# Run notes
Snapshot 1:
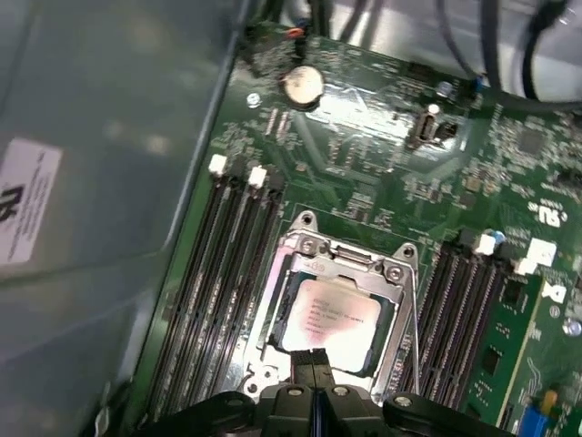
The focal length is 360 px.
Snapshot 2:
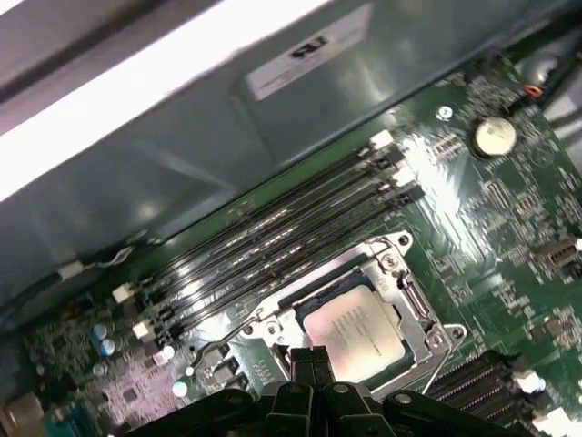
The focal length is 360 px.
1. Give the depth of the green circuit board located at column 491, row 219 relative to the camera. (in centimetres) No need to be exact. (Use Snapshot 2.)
19 centimetres
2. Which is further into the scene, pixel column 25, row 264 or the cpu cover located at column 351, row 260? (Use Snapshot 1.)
The cpu cover located at column 351, row 260
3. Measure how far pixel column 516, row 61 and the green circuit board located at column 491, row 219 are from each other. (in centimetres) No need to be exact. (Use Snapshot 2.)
9 centimetres
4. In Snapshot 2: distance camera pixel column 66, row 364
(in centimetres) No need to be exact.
20 centimetres
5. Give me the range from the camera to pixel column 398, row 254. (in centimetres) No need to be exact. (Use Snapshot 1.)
19 centimetres
